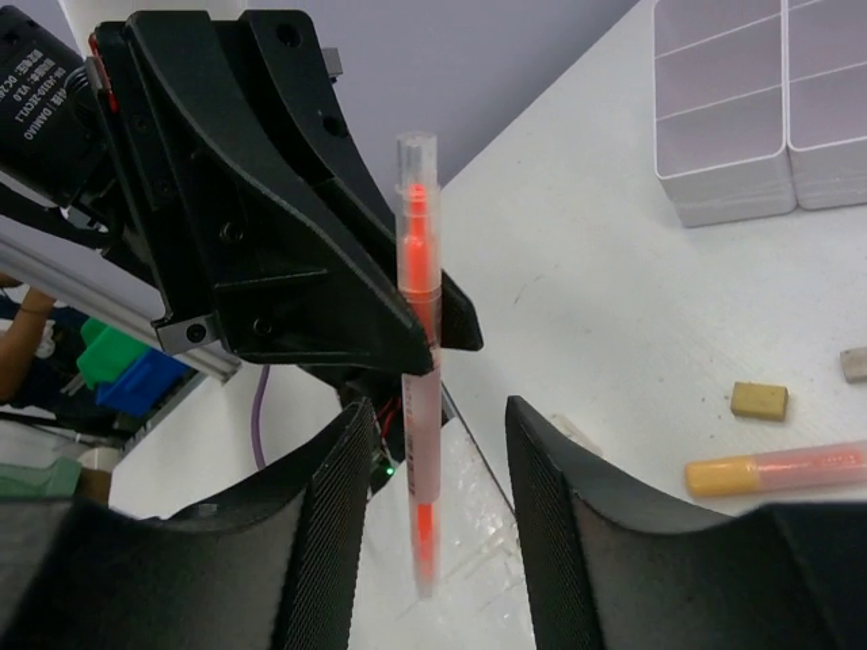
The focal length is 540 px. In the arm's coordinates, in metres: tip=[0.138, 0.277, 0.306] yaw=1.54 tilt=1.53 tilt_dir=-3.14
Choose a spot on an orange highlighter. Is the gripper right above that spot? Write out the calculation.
Orange highlighter: pixel (420, 271)
Where the gripper would land: (439, 397)
Error right in the picture: about 0.023 m (measured in the arm's xy plane; from this camera angle, the point appears left of the landing spot)
Error up in the picture: about 0.006 m
Picture right, in the arm's axes = (cos(yaw), sin(yaw)) = (cos(1.54), sin(1.54)) = (0.031, 1.000)
Picture up, in the arm's axes = (-sin(yaw), cos(yaw)) = (-1.000, 0.031)
Move = error right * picture right + error up * picture up = 0.023 * (0.031, 1.000) + 0.006 * (-1.000, 0.031) = (-0.005, 0.023) m
Target = tip + move = (0.138, 0.277) + (-0.005, 0.023) = (0.133, 0.300) m
Distance to move = sqrt((-0.005)^2 + 0.023^2) = 0.024 m
Lined up (within 0.02 m)? 0.024 >= 0.02, so no
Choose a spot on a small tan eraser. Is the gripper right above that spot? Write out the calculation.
Small tan eraser: pixel (753, 400)
Where the gripper would land: (439, 397)
Error right in the picture: about 0.062 m
Error up in the picture: about 0.108 m
Picture right, in the arm's axes = (cos(yaw), sin(yaw)) = (cos(1.54), sin(1.54)) = (0.031, 1.000)
Picture up, in the arm's axes = (-sin(yaw), cos(yaw)) = (-1.000, 0.031)
Move = error right * picture right + error up * picture up = 0.062 * (0.031, 1.000) + 0.108 * (-1.000, 0.031) = (-0.106, 0.065) m
Target = tip + move = (0.138, 0.277) + (-0.106, 0.065) = (0.032, 0.342) m
Distance to move = sqrt((-0.106)^2 + 0.065^2) = 0.124 m
Lined up (within 0.02 m)? 0.124 >= 0.02, so no
